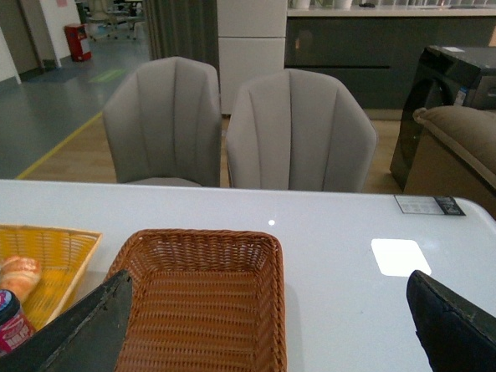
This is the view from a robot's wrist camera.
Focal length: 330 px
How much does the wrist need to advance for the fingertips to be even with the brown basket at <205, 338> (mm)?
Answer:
About 222 millimeters, forward only.
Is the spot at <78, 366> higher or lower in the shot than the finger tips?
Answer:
The spot at <78, 366> is lower in the shot.
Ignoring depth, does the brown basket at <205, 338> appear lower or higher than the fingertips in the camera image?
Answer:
The brown basket at <205, 338> is lower in the camera image.
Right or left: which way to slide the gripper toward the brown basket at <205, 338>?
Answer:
I'd say left.
